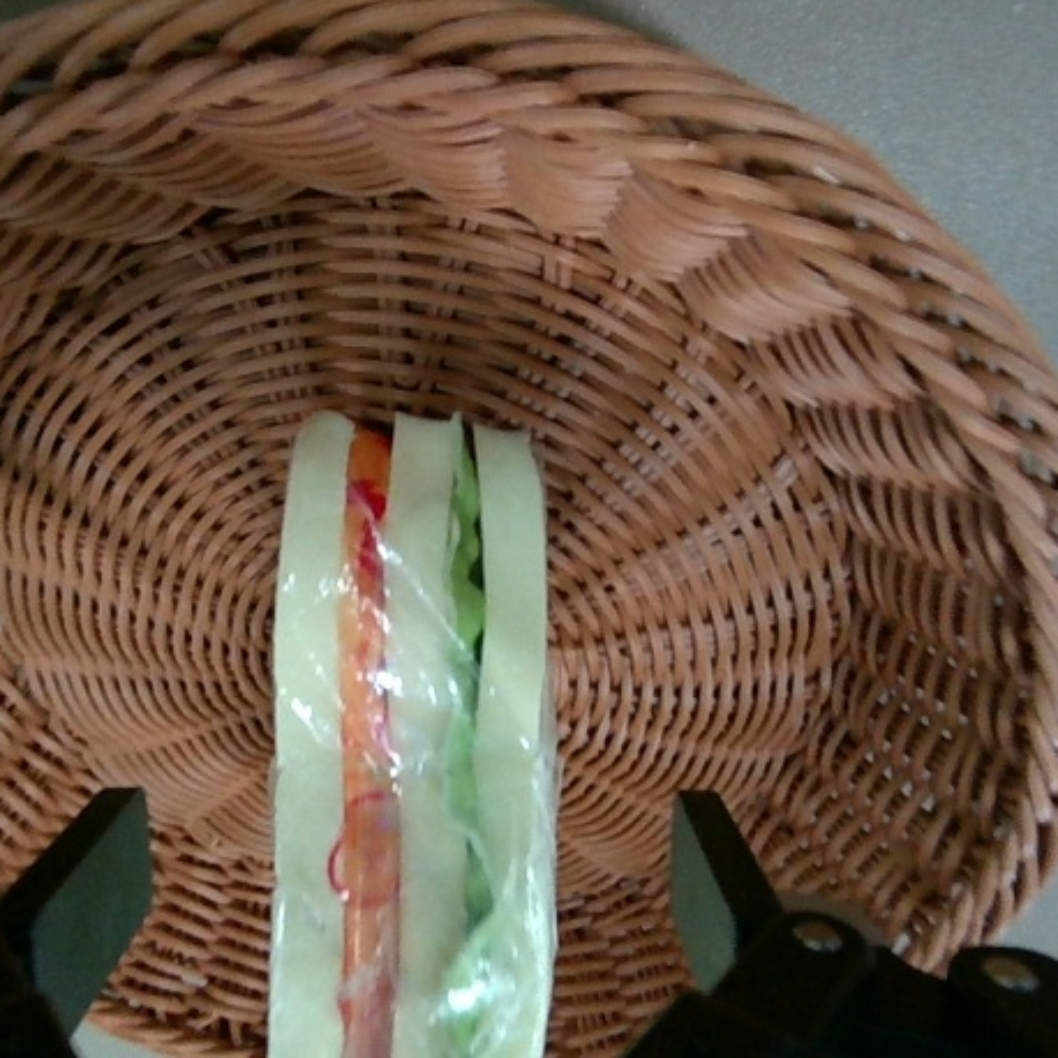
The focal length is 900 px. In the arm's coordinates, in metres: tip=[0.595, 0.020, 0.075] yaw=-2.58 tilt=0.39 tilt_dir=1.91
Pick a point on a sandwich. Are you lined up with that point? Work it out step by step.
Sandwich: at (407, 710)
Where the gripper would land: (418, 802)
Error right in the picture ≈ -0.002 m
Error up in the picture ≈ 0.018 m
Picture right, in the arm's axes = (cos(yaw), sin(yaw)) = (cos(-2.58), sin(-2.58)) = (-0.846, -0.533)
Picture up, in the arm's axes = (-sin(yaw), cos(yaw)) = (0.533, -0.846)
Move = error right * picture right + error up * picture up = -0.002 * (-0.846, -0.533) + 0.018 * (0.533, -0.846) = (0.011, -0.014) m
Target = tip + move = (0.595, 0.020) + (0.011, -0.014) = (0.606, 0.006) m
Distance to move = sqrt(0.011^2 + (-0.014)^2) = 0.018 m
Lined up (within 0.02 m)? 0.018 < 0.02, so yes
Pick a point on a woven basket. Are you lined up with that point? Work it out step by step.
Woven basket: at (828, 530)
Where the gripper would land: (418, 802)
Error right in the picture ≈ 0.084 m
Error up in the picture ≈ 0.024 m
Picture right, in the arm's axes = (cos(yaw), sin(yaw)) = (cos(-2.58), sin(-2.58)) = (-0.846, -0.533)
Picture up, in the arm's axes = (-sin(yaw), cos(yaw)) = (0.533, -0.846)
Move = error right * picture right + error up * picture up = 0.084 * (-0.846, -0.533) + 0.024 * (0.533, -0.846) = (-0.058, -0.065) m
Target = tip + move = (0.595, 0.020) + (-0.058, -0.065) = (0.537, -0.045) m
Distance to move = sqrt((-0.058)^2 + (-0.065)^2) = 0.087 m
Lined up (within 0.02 m)? 0.087 >= 0.02, so no
